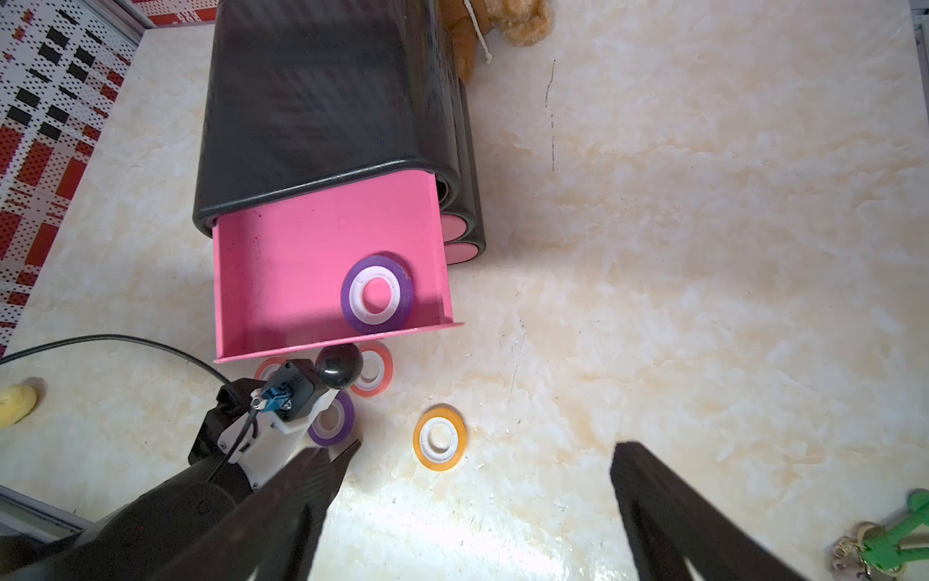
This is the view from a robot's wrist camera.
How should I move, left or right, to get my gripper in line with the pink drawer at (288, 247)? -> left
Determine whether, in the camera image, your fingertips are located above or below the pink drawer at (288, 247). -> below
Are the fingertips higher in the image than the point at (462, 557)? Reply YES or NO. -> YES
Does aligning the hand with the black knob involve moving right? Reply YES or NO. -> NO
